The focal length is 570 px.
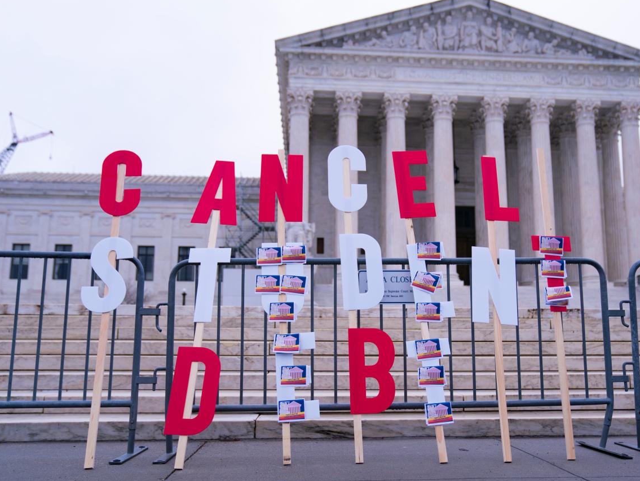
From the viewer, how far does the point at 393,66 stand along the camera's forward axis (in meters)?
30.2

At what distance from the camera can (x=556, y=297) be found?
5697 mm

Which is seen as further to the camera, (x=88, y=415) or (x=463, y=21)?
(x=463, y=21)

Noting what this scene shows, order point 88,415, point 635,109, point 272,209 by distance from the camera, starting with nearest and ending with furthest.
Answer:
point 272,209
point 88,415
point 635,109

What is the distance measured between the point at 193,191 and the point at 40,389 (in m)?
31.3

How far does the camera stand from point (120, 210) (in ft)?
18.5

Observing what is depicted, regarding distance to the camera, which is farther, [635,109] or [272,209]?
[635,109]

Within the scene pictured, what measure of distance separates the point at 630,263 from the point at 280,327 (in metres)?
28.7

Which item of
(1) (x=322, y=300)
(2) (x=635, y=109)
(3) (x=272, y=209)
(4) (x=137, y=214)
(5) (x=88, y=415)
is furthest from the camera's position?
(4) (x=137, y=214)

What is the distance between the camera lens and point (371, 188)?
34695mm

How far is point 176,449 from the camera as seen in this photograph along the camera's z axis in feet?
18.9

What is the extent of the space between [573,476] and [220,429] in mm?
3559

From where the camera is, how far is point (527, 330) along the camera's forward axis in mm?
9229

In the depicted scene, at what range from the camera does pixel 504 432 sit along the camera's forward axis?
518 cm

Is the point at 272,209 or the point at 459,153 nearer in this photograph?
the point at 272,209

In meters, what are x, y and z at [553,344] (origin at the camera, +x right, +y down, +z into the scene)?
(3.59, 1.60, 8.72)

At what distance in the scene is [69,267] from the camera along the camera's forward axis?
20.7 ft

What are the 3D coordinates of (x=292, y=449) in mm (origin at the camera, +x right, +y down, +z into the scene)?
(-272, 2101, 5749)

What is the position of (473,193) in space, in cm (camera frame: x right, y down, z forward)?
(949, -290, 3503)

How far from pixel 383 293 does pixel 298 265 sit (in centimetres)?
90

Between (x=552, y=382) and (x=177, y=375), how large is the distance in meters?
4.98

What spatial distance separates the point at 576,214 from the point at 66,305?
99.1ft

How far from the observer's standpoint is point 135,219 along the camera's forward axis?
37.9 metres
